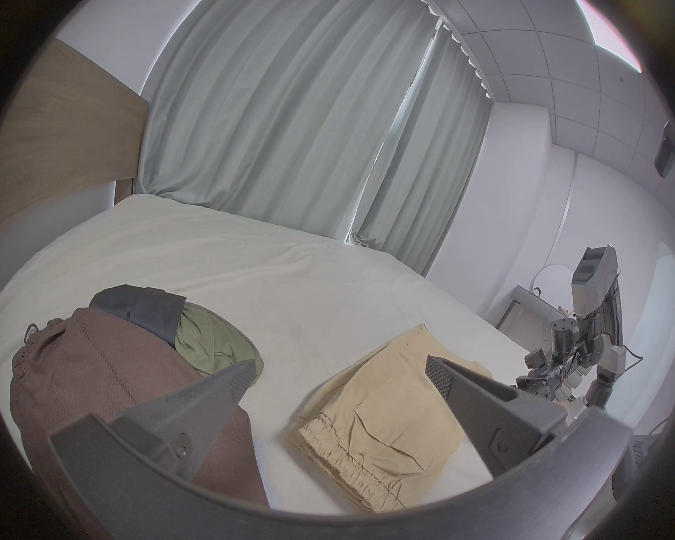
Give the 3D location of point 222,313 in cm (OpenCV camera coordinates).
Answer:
(-20.6, 7.7, 29.1)

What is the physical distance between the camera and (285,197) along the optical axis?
107.5 cm

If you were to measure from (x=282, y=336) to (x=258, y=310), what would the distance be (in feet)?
0.26

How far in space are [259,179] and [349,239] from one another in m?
0.81

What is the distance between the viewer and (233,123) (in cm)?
71.5

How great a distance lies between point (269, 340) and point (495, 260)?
90.41 inches

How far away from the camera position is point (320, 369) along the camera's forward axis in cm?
27.5

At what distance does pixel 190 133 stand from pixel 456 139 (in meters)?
2.24

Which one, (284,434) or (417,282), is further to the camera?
(417,282)

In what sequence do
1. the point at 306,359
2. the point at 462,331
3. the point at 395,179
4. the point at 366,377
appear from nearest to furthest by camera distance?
the point at 366,377, the point at 306,359, the point at 462,331, the point at 395,179

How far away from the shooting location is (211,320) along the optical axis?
8.86 inches

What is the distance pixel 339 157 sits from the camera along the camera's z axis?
3.564 ft

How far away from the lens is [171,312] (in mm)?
189

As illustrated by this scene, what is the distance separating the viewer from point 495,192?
61.53 inches

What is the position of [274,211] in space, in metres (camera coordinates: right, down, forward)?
(-0.397, -0.374, 1.092)

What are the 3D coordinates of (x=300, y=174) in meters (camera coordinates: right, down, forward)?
(-0.227, -0.593, 1.044)

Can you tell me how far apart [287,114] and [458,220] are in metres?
2.09

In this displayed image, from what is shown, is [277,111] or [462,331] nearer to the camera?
[462,331]

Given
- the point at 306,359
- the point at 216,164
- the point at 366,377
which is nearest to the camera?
the point at 366,377

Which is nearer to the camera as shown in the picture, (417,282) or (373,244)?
(417,282)

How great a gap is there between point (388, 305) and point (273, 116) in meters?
1.14

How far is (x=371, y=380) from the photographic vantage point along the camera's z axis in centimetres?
24.3

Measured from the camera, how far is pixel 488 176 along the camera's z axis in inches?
63.42
